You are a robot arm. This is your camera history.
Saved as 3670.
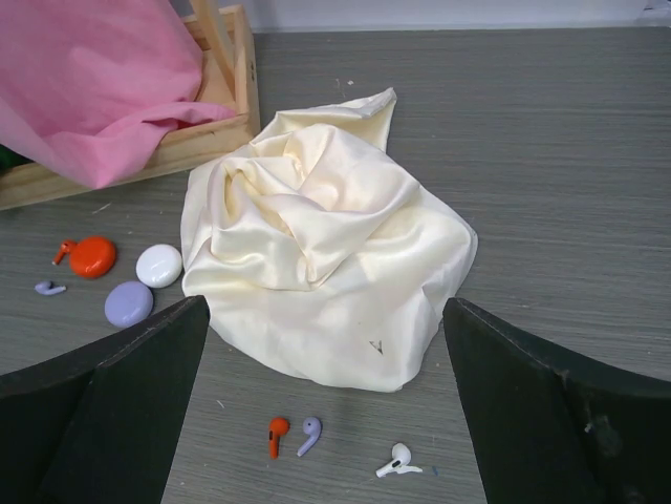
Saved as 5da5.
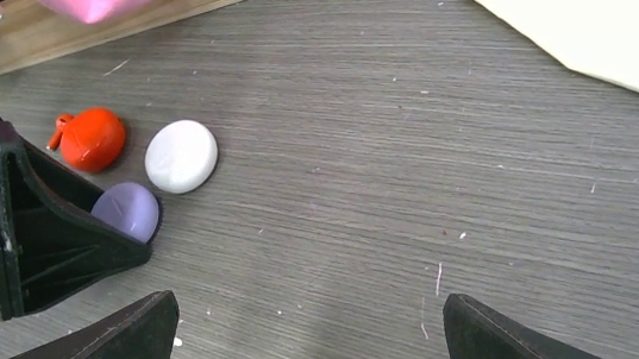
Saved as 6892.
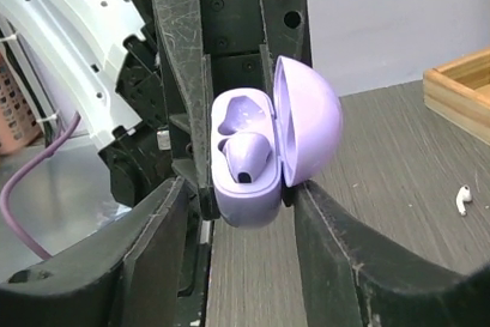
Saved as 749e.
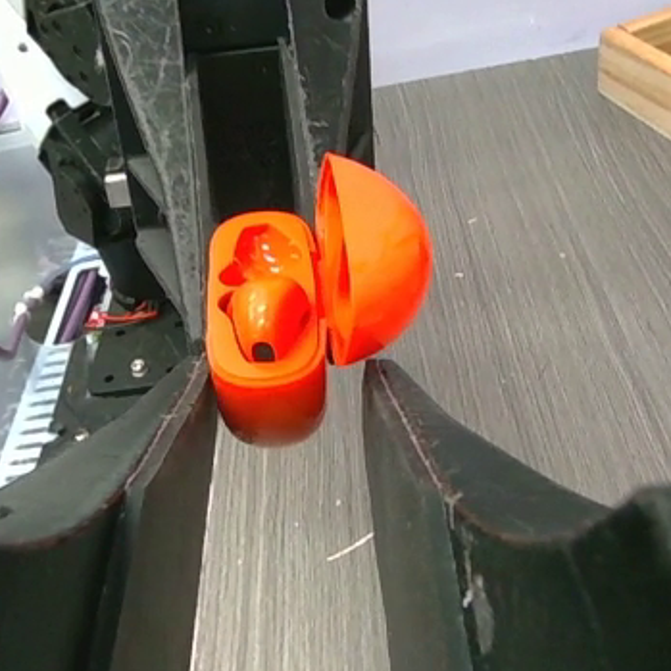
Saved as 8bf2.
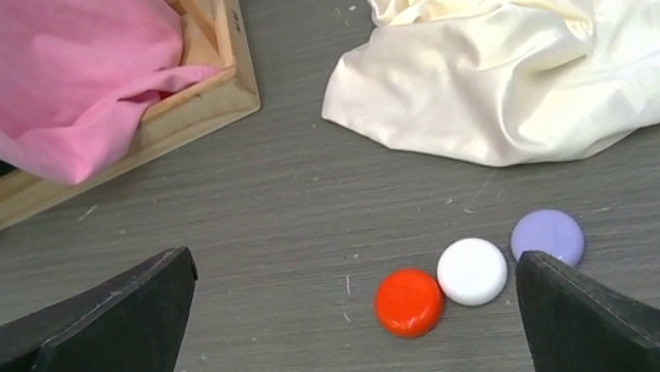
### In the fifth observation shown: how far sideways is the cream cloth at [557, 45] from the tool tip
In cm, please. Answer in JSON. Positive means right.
{"right_cm": 15.1}

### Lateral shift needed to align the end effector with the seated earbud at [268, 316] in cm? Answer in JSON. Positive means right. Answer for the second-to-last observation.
{"right_cm": -0.3}

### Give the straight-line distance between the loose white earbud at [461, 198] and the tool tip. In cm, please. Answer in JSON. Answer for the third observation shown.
{"answer_cm": 39.8}

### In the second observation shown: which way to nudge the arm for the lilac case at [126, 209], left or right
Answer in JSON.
{"answer": "left"}

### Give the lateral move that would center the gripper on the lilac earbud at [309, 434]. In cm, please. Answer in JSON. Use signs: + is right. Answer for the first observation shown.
{"right_cm": -1.5}

